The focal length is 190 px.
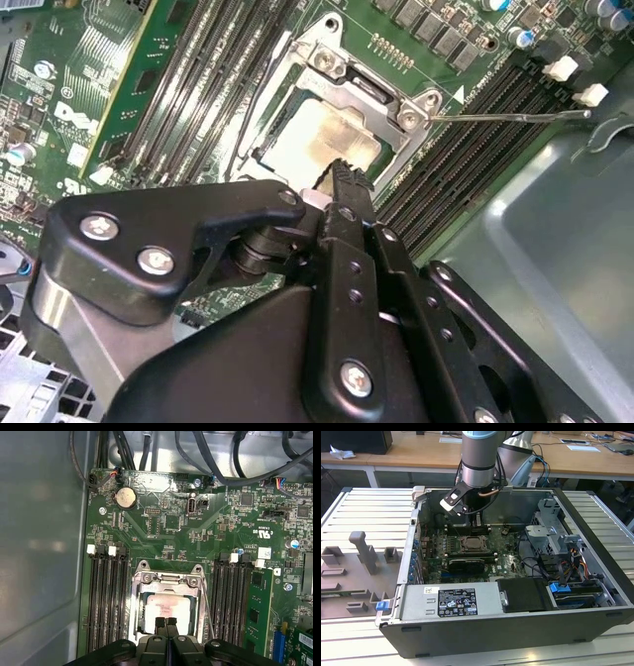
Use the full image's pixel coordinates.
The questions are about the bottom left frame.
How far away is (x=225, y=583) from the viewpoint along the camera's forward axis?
0.195 m

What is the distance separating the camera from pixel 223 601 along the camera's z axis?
0.195 m

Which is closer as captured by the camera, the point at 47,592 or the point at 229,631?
the point at 47,592

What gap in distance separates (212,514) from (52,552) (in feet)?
0.492

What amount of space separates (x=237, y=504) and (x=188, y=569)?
3.25 inches

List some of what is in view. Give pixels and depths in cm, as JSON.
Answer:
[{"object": "green board", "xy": [161, 534], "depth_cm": 19.9}, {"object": "cpu", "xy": [168, 607], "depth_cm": 19.0}, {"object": "cover", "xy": [164, 581], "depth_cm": 19.2}]

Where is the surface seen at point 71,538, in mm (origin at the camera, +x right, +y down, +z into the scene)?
(-77, -12, 178)

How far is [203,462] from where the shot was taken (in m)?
0.210

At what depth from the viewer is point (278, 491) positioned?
196mm

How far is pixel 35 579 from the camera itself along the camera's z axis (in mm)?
129

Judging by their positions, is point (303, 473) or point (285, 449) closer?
point (285, 449)

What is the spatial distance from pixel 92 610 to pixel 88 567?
45mm

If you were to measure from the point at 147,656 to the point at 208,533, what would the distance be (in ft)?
0.454

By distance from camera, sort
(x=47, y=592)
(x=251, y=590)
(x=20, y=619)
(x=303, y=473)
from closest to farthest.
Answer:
1. (x=20, y=619)
2. (x=47, y=592)
3. (x=251, y=590)
4. (x=303, y=473)

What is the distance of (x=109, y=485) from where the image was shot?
20.0 cm

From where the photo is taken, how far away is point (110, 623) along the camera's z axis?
19.8cm

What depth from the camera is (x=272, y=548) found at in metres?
0.196

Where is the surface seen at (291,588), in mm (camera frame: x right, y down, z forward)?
(138, 39, 194)
